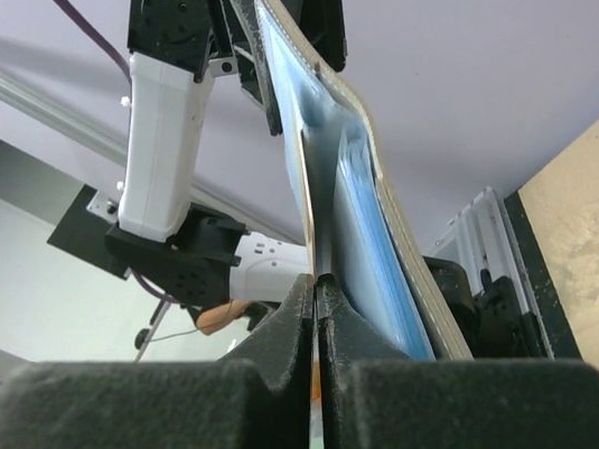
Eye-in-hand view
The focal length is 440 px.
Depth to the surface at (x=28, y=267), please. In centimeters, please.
276.5 cm
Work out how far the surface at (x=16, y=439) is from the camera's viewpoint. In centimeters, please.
3.2 cm
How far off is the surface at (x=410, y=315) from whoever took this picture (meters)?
0.110 m
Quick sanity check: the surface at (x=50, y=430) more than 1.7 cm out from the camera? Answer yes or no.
yes
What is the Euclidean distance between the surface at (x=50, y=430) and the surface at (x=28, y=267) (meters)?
3.206 m
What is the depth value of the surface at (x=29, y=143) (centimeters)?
105.0 cm
